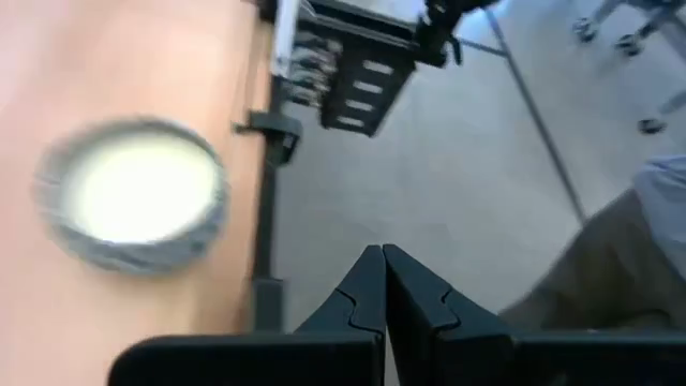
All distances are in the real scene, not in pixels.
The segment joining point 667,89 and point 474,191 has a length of 2.78 m.
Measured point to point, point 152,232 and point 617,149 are 2.90 m apart.
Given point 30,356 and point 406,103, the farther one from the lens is point 406,103.
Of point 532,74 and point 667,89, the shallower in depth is point 532,74.
